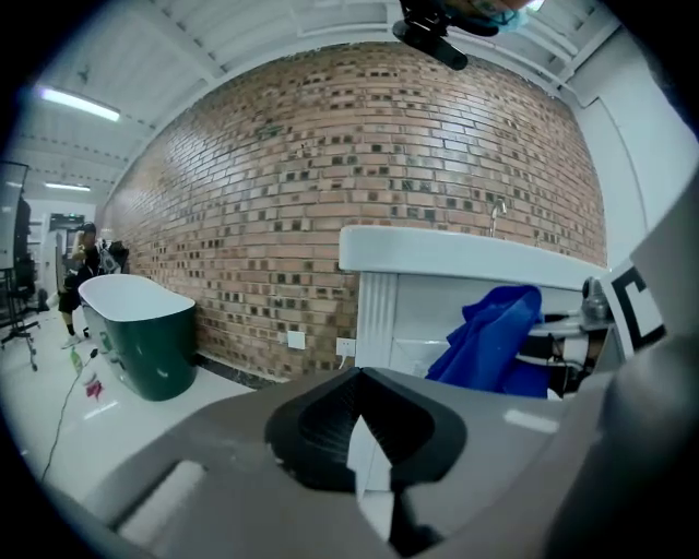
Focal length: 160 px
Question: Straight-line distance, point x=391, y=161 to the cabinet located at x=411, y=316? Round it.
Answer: Best guess: 71 centimeters.

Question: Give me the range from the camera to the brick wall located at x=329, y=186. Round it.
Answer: The depth is 66 centimeters.

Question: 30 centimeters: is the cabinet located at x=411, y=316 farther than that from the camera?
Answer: no

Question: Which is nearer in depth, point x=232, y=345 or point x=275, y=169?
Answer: Going with point x=275, y=169.

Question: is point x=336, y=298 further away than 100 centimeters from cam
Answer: no

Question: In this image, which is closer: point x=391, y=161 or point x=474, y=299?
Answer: Point x=474, y=299.

